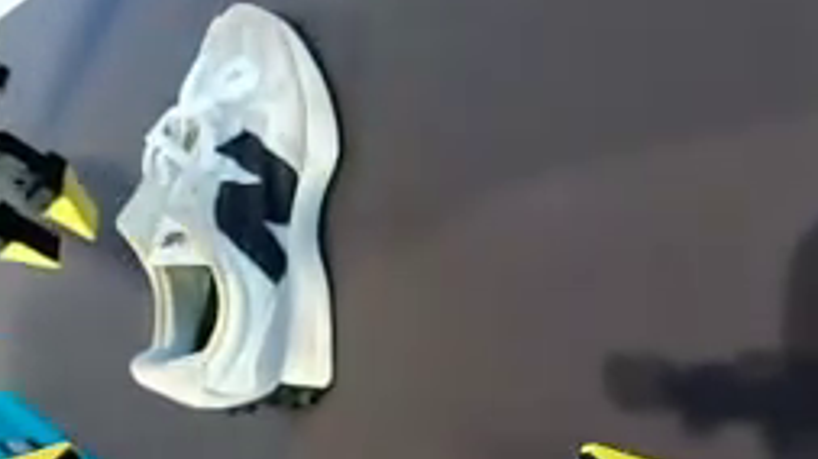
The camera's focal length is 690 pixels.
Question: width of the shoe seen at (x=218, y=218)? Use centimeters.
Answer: about 12.7 cm

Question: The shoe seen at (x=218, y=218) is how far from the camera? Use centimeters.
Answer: about 41.2 cm

